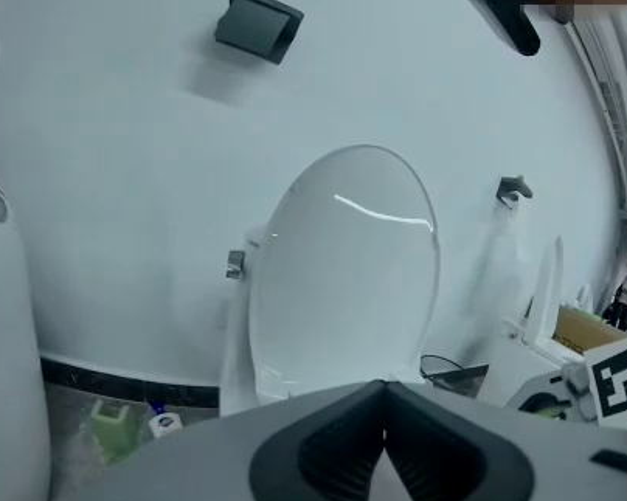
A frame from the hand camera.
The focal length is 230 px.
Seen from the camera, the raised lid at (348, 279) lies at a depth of 38.1 cm.
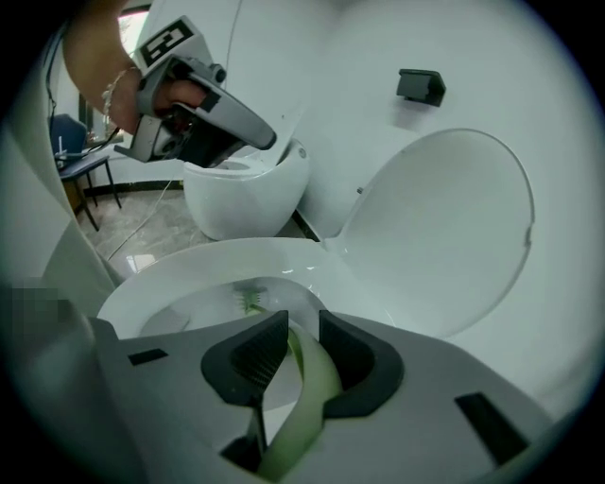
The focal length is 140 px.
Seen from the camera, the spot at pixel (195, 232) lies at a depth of 76.0 cm.
